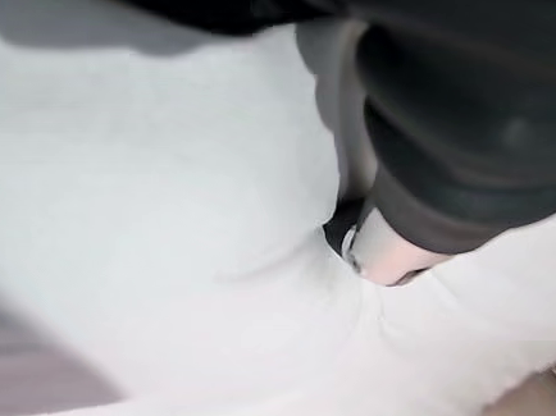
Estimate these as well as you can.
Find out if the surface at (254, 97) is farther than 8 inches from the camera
No

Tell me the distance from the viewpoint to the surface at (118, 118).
About 3.5 inches

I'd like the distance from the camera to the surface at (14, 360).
About 4.2 inches

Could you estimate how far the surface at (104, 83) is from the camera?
About 3.4 inches

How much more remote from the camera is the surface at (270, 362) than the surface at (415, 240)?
About 2.1 inches

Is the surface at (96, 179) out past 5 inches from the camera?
No

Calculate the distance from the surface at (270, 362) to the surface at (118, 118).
About 3.7 inches

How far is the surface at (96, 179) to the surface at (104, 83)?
About 0.8 inches

